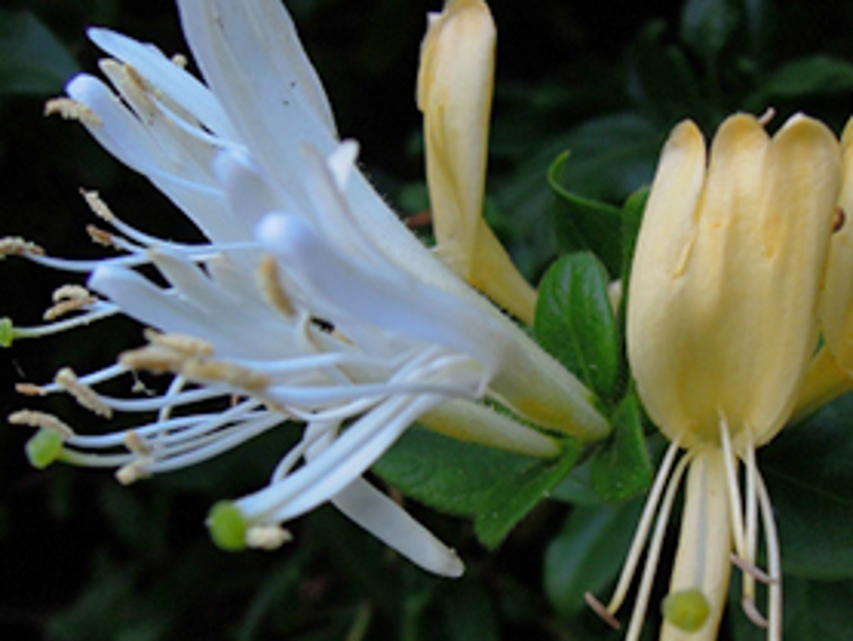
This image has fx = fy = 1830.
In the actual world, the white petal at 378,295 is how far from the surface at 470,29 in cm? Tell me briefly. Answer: They're about 2.0 cm apart.
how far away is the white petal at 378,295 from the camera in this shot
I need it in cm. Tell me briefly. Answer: 8.9 cm from the camera.
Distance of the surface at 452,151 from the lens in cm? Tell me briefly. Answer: Approximately 10.2 cm.
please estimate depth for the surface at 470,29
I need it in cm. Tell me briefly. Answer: Roughly 10.1 cm from the viewpoint.
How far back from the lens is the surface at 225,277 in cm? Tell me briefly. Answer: It's 9.5 cm away.
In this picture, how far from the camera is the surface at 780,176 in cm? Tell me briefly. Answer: Close to 8.9 cm.
